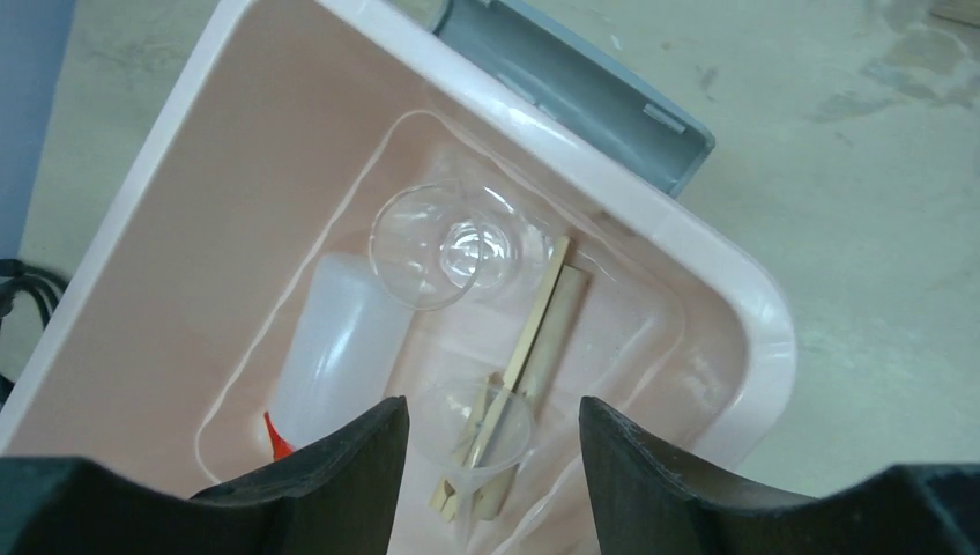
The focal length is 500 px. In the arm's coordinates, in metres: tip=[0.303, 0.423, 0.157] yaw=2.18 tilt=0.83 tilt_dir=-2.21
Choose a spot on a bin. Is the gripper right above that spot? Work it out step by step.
Bin: at (717, 266)
Where the gripper would land: (573, 358)
Error right in the picture ≈ 0.061 m
Error up in the picture ≈ 0.039 m
Picture right, in the arm's axes = (cos(yaw), sin(yaw)) = (cos(2.18), sin(2.18)) = (-0.572, 0.820)
Picture up, in the arm's axes = (-sin(yaw), cos(yaw)) = (-0.820, -0.572)
Move = error right * picture right + error up * picture up = 0.061 * (-0.572, 0.820) + 0.039 * (-0.820, -0.572) = (-0.067, 0.028) m
Target = tip + move = (0.303, 0.423) + (-0.067, 0.028) = (0.236, 0.451) m
Distance to move = sqrt((-0.067)^2 + 0.028^2) = 0.073 m
Lined up (within 0.02 m)? 0.073 >= 0.02, so no
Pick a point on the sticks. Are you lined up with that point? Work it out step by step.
Sticks: at (543, 330)
Where the gripper would land: (573, 358)
Error right in the picture ≈ -0.017 m
Error up in the picture ≈ 0.016 m
Picture right, in the arm's axes = (cos(yaw), sin(yaw)) = (cos(2.18), sin(2.18)) = (-0.572, 0.820)
Picture up, in the arm's axes = (-sin(yaw), cos(yaw)) = (-0.820, -0.572)
Move = error right * picture right + error up * picture up = -0.017 * (-0.572, 0.820) + 0.016 * (-0.820, -0.572) = (-0.003, -0.023) m
Target = tip + move = (0.303, 0.423) + (-0.003, -0.023) = (0.300, 0.400) m
Distance to move = sqrt((-0.003)^2 + (-0.023)^2) = 0.023 m
Lined up (within 0.02 m)? 0.023 >= 0.02, so no
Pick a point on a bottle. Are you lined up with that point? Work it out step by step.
Bottle: at (336, 348)
Where the gripper would land: (573, 358)
Error right in the picture ≈ -0.123 m
Error up in the picture ≈ 0.007 m
Picture right, in the arm's axes = (cos(yaw), sin(yaw)) = (cos(2.18), sin(2.18)) = (-0.572, 0.820)
Picture up, in the arm's axes = (-sin(yaw), cos(yaw)) = (-0.820, -0.572)
Move = error right * picture right + error up * picture up = -0.123 * (-0.572, 0.820) + 0.007 * (-0.820, -0.572) = (0.065, -0.105) m
Target = tip + move = (0.303, 0.423) + (0.065, -0.105) = (0.368, 0.318) m
Distance to move = sqrt(0.065^2 + (-0.105)^2) = 0.123 m
Lined up (within 0.02 m)? 0.123 >= 0.02, so no
